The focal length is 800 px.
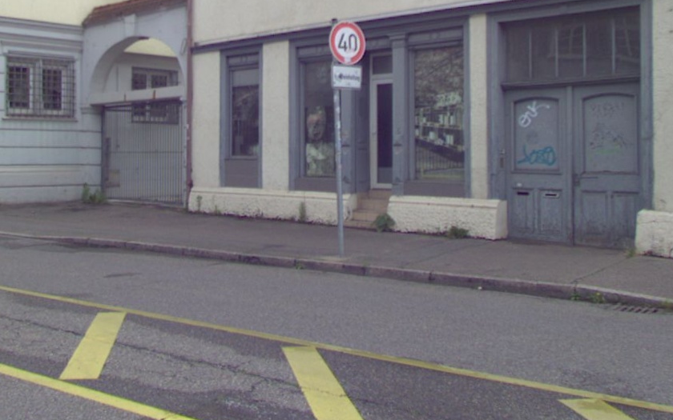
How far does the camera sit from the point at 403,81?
45.4 feet

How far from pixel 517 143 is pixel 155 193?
40.2 feet

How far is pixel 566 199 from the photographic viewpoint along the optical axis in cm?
1238

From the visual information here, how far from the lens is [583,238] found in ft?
40.4

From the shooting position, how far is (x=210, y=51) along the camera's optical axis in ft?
55.0

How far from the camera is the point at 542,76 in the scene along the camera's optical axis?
1239 cm

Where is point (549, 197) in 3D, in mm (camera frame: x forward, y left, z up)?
(12565, -3144, 218)

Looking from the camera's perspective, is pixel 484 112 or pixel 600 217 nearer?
pixel 600 217

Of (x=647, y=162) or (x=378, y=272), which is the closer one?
(x=378, y=272)

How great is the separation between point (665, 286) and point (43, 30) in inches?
614

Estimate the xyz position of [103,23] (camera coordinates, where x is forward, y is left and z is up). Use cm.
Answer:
(1938, 589, 457)

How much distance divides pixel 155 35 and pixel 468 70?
8306 mm

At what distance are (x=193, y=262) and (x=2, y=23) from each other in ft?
35.5

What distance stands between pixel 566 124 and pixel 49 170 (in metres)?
12.9

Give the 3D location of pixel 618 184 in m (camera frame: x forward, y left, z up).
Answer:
(11.94, -3.92, 0.38)

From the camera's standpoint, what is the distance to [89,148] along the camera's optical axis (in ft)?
66.2

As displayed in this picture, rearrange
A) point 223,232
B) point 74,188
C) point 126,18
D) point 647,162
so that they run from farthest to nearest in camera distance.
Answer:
point 74,188, point 126,18, point 223,232, point 647,162

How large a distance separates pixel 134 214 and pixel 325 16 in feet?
20.0

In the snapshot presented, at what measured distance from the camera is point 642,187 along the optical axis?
11.7 metres

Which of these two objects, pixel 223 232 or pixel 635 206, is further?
pixel 223 232

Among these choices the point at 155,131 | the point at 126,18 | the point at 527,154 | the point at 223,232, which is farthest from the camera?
the point at 155,131

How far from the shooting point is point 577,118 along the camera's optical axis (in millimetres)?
12211

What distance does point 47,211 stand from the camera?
17.9 m
